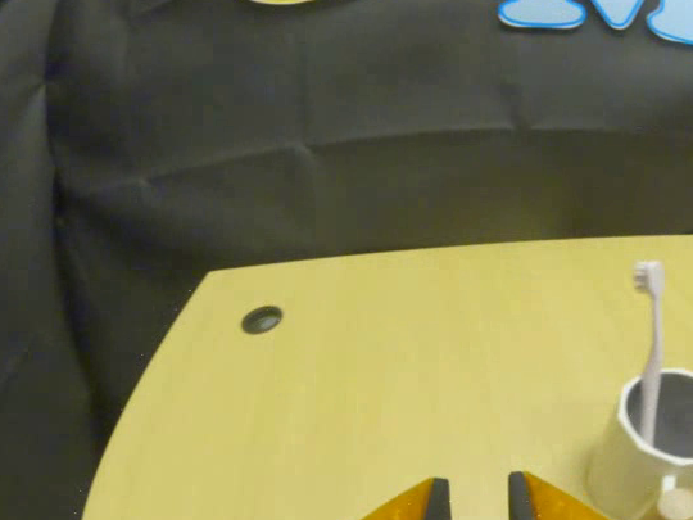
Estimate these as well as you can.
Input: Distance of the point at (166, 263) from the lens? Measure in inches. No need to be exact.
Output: 29in, roughly.
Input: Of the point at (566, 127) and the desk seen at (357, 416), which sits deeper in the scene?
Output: the point at (566, 127)
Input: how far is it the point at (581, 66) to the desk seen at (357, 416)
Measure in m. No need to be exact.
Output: Just about 0.58m.
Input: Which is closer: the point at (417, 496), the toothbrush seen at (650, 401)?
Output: The point at (417, 496) is nearer the lens.
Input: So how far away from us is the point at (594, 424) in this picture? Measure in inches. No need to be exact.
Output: 11in from the camera.
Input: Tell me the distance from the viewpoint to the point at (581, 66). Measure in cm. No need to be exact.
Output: 45cm from the camera.
